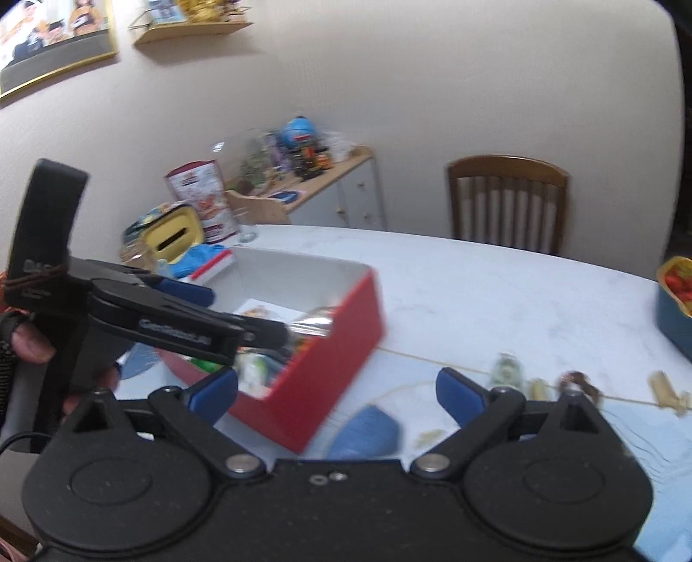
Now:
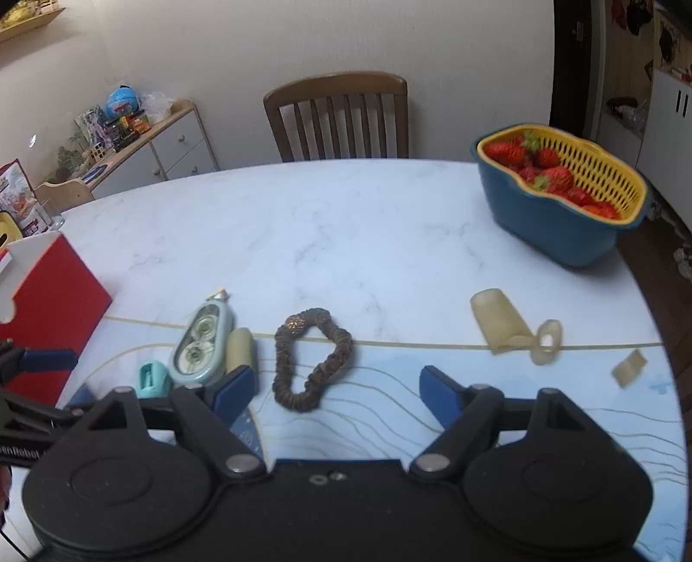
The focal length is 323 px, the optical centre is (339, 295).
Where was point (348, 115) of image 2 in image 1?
[514, 196]
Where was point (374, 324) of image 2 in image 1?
[603, 385]
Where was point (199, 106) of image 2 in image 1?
[377, 156]
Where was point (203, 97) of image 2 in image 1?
[380, 147]
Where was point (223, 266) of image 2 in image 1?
[495, 329]
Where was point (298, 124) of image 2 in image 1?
[471, 195]
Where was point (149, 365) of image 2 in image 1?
hidden
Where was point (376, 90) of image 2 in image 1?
[543, 179]
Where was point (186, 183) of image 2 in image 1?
[419, 242]
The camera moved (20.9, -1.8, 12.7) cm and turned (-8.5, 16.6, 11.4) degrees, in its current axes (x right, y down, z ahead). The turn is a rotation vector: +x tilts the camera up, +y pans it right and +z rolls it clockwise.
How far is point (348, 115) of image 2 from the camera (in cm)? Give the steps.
Match in image 1: (514, 196)
Lens distortion: too large to triangulate
Depth by eye ≈ 93.4 cm
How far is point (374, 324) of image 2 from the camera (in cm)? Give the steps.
Match in image 1: (603, 385)
Lens distortion: too large to triangulate
Depth by eye ≈ 24.3 cm
